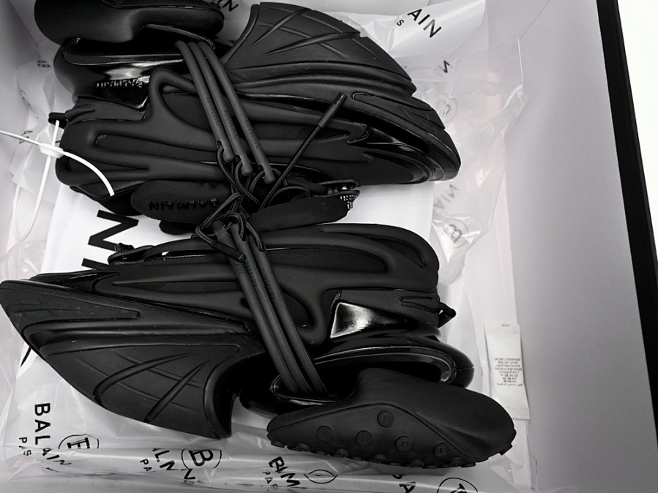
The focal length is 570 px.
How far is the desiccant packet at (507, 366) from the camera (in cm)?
41.4
